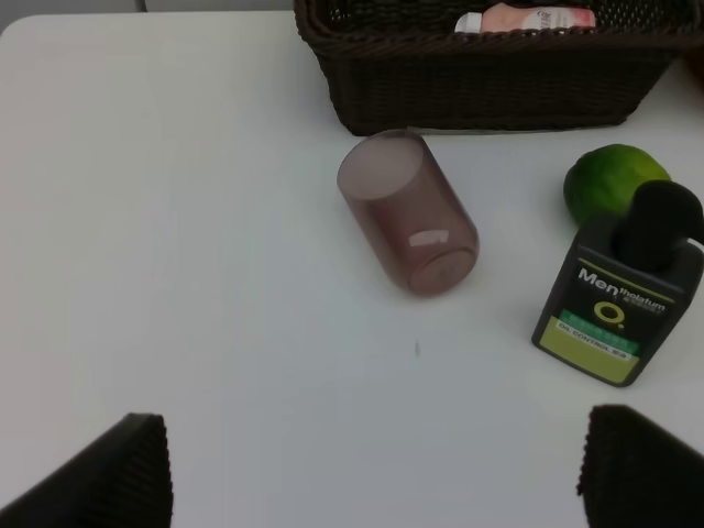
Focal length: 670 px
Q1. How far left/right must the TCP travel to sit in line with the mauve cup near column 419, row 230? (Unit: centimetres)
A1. 3.6cm right

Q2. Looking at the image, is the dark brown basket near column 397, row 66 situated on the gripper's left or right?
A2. right

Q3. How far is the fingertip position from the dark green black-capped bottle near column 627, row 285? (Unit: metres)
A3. around 0.248m

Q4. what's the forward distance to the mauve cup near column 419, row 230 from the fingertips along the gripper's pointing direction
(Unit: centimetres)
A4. around 27.7cm

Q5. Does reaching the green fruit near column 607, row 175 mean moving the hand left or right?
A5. right

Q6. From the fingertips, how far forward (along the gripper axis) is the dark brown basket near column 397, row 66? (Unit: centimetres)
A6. around 38.0cm

